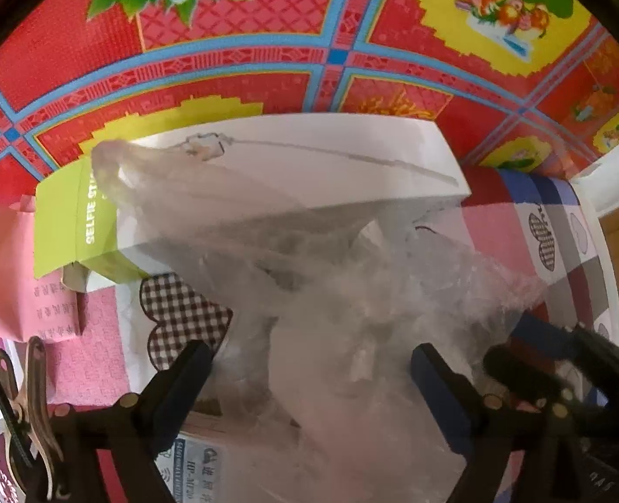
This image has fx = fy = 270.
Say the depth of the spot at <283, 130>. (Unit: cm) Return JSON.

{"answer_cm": 9.9}

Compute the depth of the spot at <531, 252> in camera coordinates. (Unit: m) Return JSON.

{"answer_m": 0.161}

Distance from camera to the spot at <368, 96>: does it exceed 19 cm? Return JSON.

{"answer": false}

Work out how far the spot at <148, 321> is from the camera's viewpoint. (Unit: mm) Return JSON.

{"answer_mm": 103}

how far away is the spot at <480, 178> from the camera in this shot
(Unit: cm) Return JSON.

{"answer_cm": 17.2}

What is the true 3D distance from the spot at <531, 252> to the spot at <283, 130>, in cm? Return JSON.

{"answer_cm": 20.4}

